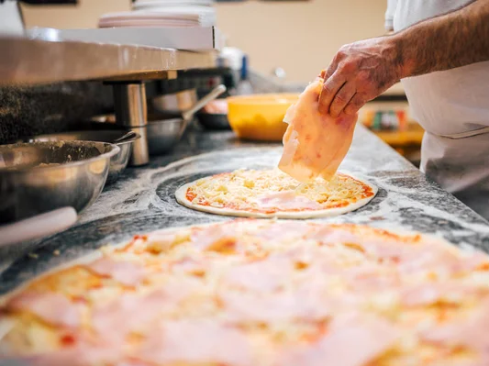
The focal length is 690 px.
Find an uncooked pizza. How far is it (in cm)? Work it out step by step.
Location: (275, 194)
Opposite edges: (176, 193), (374, 194)
Apparent size = sqrt((374 - 176)**2 + (194 - 193)**2) = 198 px
Actual size ~ 31.6 cm
Distance from the camera = focal length * actual size / apparent size = 690 * 31.6 / 198 = 110.1 cm
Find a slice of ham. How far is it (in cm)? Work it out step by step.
Location: (315, 138)
Opposite edges: (310, 180), (320, 77)
Apparent size = sqrt((320 - 310)**2 + (180 - 77)**2) = 103 px
Actual size ~ 17.0 cm
Distance from the camera = focal length * actual size / apparent size = 690 * 17.0 / 103 = 113.9 cm
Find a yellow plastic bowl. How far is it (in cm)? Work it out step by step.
Location: (260, 116)
Opposite edges: (227, 119), (295, 101)
Apparent size = sqrt((295 - 227)**2 + (119 - 101)**2) = 70 px
Actual size ~ 16.2 cm
Distance from the camera = focal length * actual size / apparent size = 690 * 16.2 / 70 = 159.7 cm
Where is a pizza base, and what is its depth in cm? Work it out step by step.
Location: (278, 214)
Opposite edges: (177, 201), (368, 203)
Apparent size = sqrt((368 - 177)**2 + (203 - 201)**2) = 191 px
Actual size ~ 28.4 cm
Distance from the camera = focal length * actual size / apparent size = 690 * 28.4 / 191 = 102.6 cm
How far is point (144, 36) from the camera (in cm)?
117.4
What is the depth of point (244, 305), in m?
0.773
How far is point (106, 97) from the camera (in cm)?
161.2
